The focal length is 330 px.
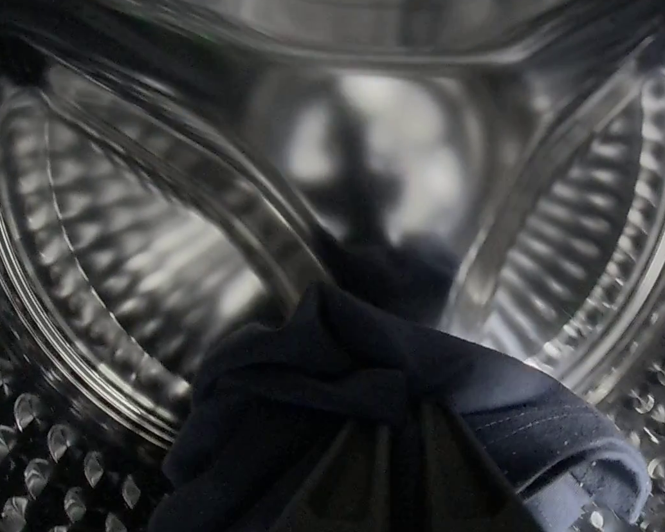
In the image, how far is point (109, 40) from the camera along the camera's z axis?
11.8 cm

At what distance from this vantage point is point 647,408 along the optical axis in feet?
0.563

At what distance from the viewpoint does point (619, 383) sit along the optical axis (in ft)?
0.654

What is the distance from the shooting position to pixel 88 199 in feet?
0.444

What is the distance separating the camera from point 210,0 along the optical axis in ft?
0.361

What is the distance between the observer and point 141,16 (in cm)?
11.3
